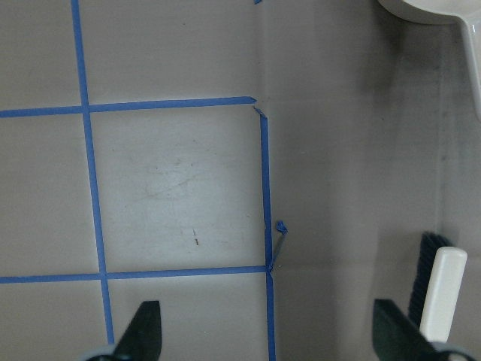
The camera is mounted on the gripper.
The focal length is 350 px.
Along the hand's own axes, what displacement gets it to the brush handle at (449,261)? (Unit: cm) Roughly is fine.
Right by 25 centimetres, down by 8 centimetres and forward by 28 centimetres

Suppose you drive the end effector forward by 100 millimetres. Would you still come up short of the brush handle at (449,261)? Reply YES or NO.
YES

